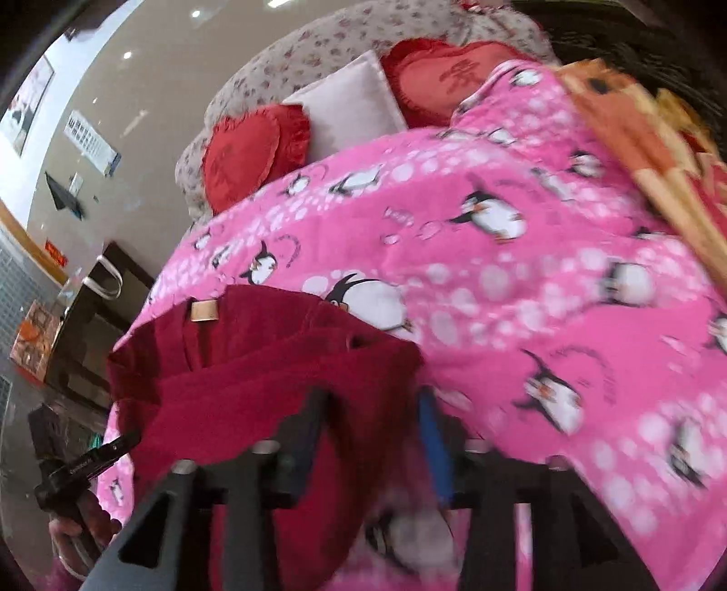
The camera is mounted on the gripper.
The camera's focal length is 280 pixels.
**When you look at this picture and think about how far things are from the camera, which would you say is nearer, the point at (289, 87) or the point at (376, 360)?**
the point at (376, 360)

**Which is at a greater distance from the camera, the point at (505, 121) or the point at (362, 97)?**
The point at (362, 97), it's more distant.

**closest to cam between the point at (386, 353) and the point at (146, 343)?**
The point at (386, 353), by the look of it.

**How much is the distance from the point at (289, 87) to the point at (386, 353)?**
roughly 83.7 cm

